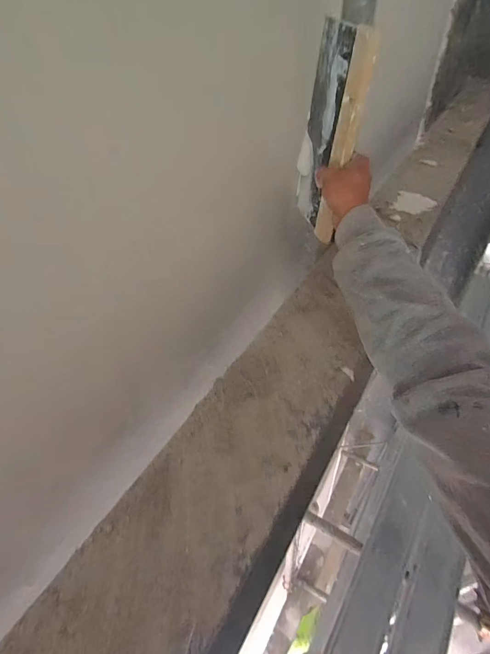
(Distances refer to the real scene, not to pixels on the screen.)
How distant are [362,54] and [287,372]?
0.366m

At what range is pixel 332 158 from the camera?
1.499ft

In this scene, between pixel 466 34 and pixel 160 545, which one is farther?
pixel 466 34

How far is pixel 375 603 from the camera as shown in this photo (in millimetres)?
1195

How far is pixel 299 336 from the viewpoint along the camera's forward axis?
0.507m

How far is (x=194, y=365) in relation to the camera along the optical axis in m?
0.625

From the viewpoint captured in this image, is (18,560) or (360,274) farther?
(18,560)

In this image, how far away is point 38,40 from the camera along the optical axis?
0.369 metres

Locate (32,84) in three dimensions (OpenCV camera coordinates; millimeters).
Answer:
(-228, -260, 377)

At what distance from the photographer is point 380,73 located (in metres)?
1.550

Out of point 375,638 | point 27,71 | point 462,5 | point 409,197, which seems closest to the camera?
point 27,71

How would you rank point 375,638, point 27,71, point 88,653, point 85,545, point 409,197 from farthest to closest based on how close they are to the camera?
point 375,638 → point 409,197 → point 27,71 → point 85,545 → point 88,653

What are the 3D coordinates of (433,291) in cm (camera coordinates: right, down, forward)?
(18.1, -3.4, 33.8)

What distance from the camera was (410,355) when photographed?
0.320m

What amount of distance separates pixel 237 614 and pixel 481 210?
189.6 centimetres

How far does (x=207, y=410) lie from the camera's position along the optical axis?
42.8cm

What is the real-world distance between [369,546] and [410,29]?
6.566 ft

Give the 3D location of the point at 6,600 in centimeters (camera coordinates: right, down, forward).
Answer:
(-29.5, 33.8, 43.3)

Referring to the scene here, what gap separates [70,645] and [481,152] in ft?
6.509

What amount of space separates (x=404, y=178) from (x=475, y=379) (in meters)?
0.739

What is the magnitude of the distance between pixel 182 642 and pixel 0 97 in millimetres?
526

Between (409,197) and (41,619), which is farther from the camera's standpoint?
(409,197)

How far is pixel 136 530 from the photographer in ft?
1.119
